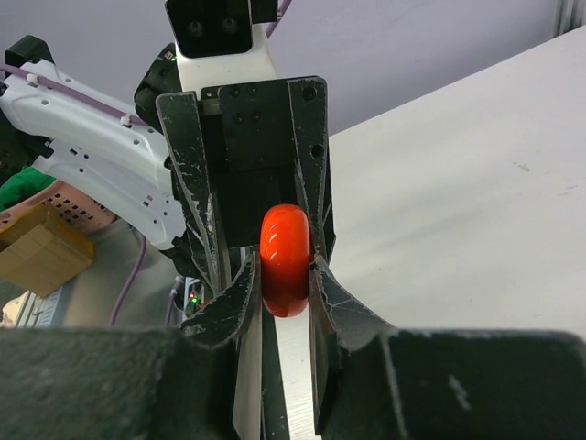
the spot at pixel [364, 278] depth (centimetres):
52.7
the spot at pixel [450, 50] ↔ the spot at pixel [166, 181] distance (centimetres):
65.4
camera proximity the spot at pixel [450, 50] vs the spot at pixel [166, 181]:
spot at pixel [166, 181]
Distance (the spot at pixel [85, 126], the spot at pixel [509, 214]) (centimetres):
53.4
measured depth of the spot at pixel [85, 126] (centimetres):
34.1
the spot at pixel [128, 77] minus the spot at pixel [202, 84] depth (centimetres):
47.4
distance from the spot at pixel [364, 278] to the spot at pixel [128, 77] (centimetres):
57.0
